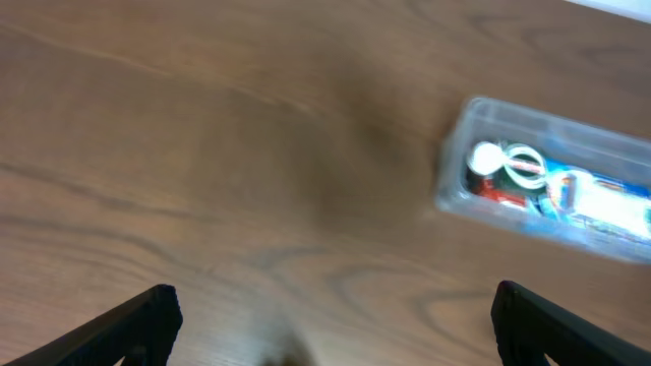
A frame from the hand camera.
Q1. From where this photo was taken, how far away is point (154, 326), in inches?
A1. 3.3 inches

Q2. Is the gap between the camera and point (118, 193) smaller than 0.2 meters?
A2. no

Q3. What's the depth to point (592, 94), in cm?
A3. 52.4 centimeters

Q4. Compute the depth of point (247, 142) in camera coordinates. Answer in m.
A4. 0.457 meters

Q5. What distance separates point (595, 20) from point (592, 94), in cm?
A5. 15.1 centimeters

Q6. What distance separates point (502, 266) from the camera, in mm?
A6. 438 millimeters

